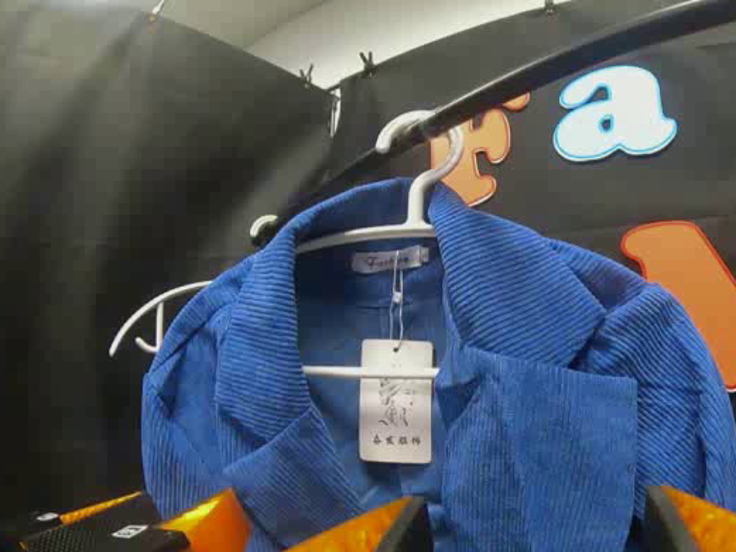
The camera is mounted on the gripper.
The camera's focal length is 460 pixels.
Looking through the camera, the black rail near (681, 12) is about 13.4 cm away.
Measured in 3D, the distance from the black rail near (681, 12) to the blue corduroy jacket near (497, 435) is 26.5 cm.
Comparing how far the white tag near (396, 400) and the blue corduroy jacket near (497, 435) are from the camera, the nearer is the blue corduroy jacket.
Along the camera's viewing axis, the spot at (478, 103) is 25.3 cm out.
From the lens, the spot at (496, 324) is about 23.8 cm away.
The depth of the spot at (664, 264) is 59.4 cm.
